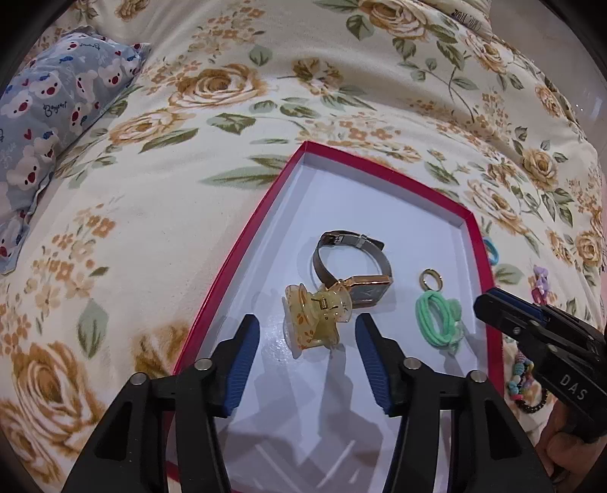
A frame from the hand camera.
[INFO] the surface at (197,220)-to-surface at (265,113) depth gap: 14 centimetres
[INFO] farther from camera (the surface at (307,203) vs the surface at (164,322)): the surface at (307,203)
[INFO] measured distance the surface at (330,68) to the surface at (307,203): 36 centimetres
[INFO] distance camera to the surface at (451,171): 33 centimetres
[INFO] lens-to-surface at (318,303) distance: 14 centimetres
[INFO] the surface at (330,68) camera distance: 36 centimetres
[INFO] point-to-point distance the surface at (197,220)–the surface at (318,303): 13 centimetres
